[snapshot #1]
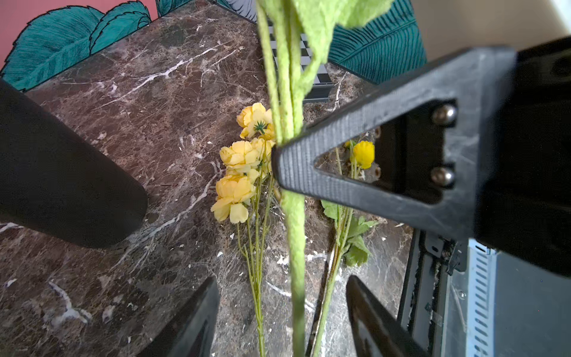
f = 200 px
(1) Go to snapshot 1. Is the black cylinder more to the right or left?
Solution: Left.
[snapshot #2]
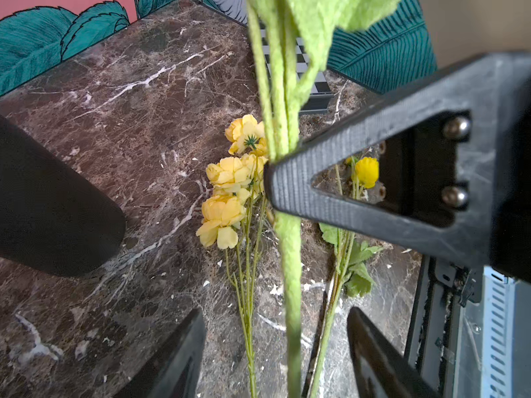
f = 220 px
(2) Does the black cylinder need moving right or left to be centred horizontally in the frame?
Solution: Right.
